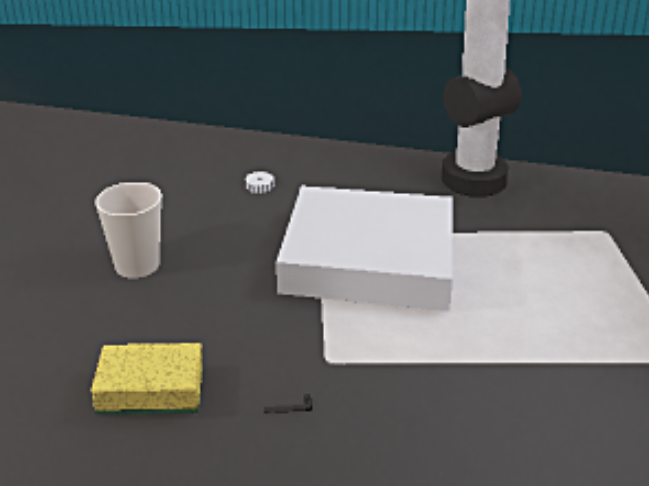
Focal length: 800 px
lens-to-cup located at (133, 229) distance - 100.5 cm.
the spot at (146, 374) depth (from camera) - 85.9 cm.
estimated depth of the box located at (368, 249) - 102.8 cm.
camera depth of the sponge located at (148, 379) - 85.4 cm.
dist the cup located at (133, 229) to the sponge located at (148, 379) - 22.7 cm.
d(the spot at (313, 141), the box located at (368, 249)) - 41.4 cm.
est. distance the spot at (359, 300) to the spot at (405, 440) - 22.0 cm.
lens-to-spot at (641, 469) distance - 82.2 cm.
